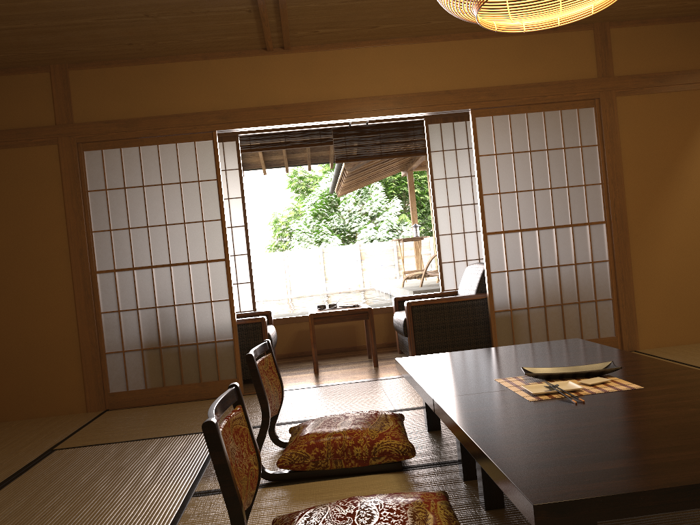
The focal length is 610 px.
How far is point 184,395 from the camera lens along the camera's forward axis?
4429 mm

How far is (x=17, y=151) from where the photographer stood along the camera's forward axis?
4.32 metres

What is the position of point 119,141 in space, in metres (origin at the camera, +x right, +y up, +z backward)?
(-1.67, 0.97, -4.39)

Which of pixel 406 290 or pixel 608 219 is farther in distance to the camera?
pixel 406 290

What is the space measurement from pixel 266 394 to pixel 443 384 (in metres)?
0.78

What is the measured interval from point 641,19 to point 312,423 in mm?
3970

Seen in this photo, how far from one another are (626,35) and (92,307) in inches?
175

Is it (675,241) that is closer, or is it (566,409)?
(566,409)

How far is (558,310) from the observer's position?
25.9 feet

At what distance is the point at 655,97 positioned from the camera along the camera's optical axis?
4618mm

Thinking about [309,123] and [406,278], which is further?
[406,278]

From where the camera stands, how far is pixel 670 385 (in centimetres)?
206

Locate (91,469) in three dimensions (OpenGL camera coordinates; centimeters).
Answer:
(-127, -95, -297)

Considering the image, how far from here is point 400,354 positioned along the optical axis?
5588 millimetres

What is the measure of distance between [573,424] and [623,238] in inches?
130

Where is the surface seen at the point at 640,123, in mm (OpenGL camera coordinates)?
(2214, 1151, -4614)

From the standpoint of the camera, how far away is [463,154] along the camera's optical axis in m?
11.1

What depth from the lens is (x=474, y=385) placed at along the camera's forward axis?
2.35 m

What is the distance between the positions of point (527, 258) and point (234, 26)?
5221mm

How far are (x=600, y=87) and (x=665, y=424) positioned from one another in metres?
3.60

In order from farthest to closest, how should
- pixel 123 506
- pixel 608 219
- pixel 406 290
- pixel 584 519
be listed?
pixel 406 290
pixel 608 219
pixel 123 506
pixel 584 519

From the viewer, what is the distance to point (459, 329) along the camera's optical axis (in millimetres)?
4894

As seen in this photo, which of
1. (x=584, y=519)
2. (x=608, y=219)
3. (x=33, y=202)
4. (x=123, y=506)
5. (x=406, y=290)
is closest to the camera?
(x=584, y=519)
